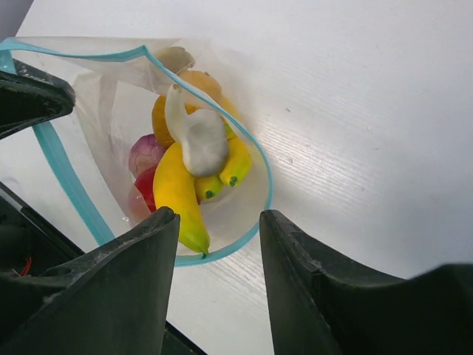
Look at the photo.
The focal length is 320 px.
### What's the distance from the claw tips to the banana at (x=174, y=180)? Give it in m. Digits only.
0.112

